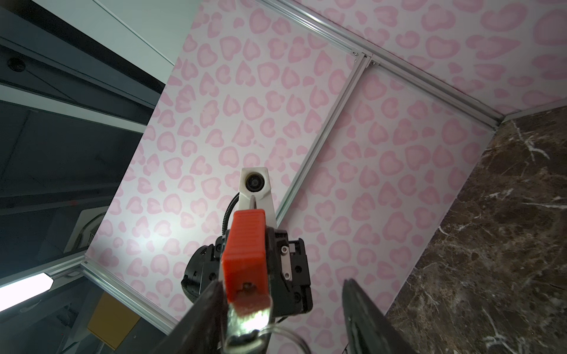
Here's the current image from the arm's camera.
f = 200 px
please estimate depth for the red padlock at (247, 254)

0.093m.

Camera-wise, the silver key at (245, 324) or pixel (379, 104), which is closer?

The silver key at (245, 324).

How much distance lies between the silver key at (245, 324) and pixel (280, 194), point to point?

0.558m.

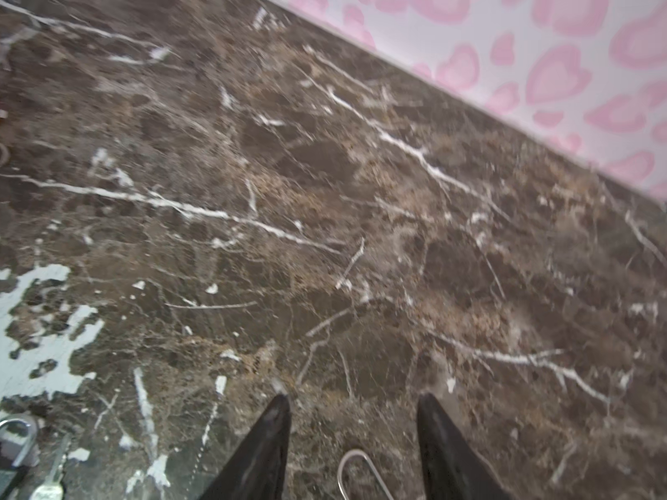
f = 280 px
please estimate depth for the steel shackle at (357, 472)

0.207m.

Camera-wise, pixel (88, 106) or pixel (99, 303), which is closer?

Pixel (99, 303).

How much distance lies between pixel (353, 443) and the steel shackle at (357, 472), point to point?

0.018m.

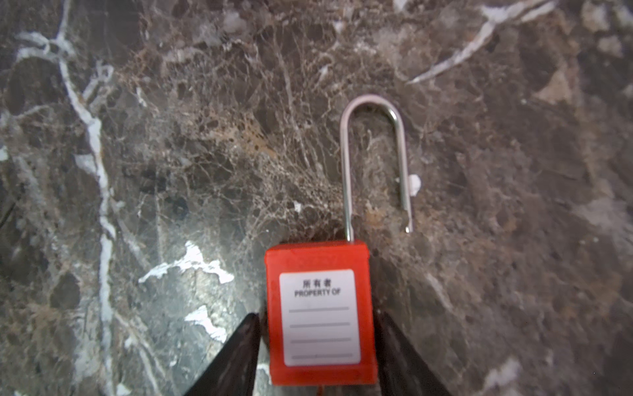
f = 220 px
please estimate depth for pixel (258, 343)

0.094m.

Camera-wise, the red padlock at (320, 309) or pixel (328, 141), which is closer?

The red padlock at (320, 309).

How much distance lies between the red padlock at (320, 309) and pixel (59, 359), point to point?

0.132m.

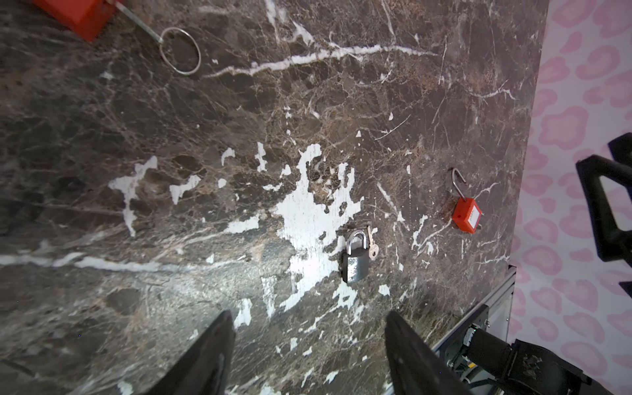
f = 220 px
please estimate depth for the small key at (373, 251)

0.256m.

Camera-wise, the red padlock at (463, 213) or the grey padlock at (355, 262), which is closer?

The grey padlock.

How much distance lies between the small key at (373, 251) and the grey padlock at (355, 262), point to point?

0.039m.

